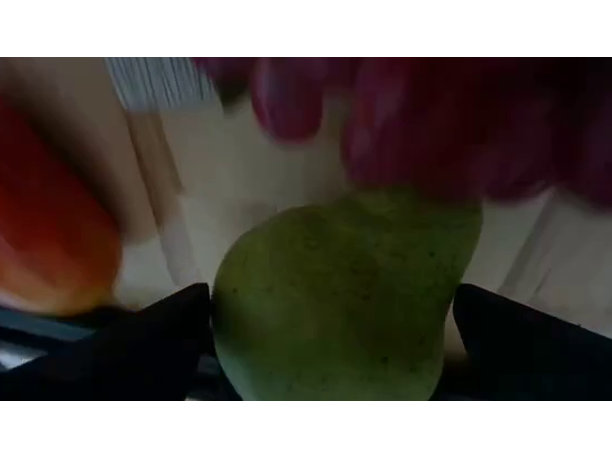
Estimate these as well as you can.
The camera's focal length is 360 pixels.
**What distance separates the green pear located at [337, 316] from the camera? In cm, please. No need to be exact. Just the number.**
9

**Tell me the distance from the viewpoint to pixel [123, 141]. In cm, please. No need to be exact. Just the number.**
14

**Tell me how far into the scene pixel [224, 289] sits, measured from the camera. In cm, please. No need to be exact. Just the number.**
10

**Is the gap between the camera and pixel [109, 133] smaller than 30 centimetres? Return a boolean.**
true

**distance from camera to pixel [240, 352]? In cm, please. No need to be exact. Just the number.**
9

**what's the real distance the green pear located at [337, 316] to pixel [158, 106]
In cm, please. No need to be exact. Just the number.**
9

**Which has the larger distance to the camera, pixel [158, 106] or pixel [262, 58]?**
pixel [158, 106]

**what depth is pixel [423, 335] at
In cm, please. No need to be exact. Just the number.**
9

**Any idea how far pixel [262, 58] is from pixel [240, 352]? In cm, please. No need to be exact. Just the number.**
7

